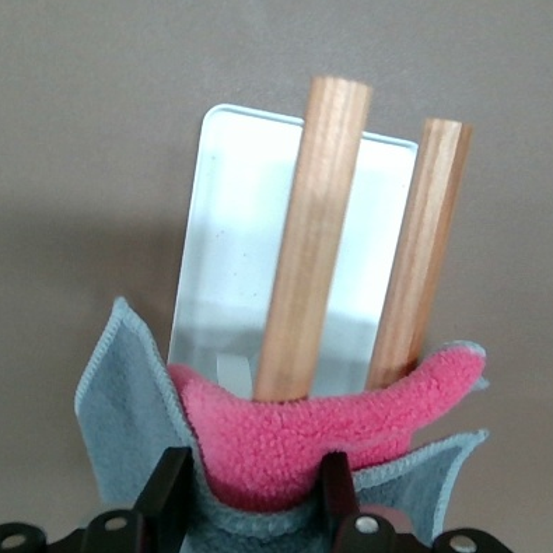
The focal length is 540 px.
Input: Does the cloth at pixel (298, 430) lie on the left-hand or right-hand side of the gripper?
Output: Going by the photo, right.
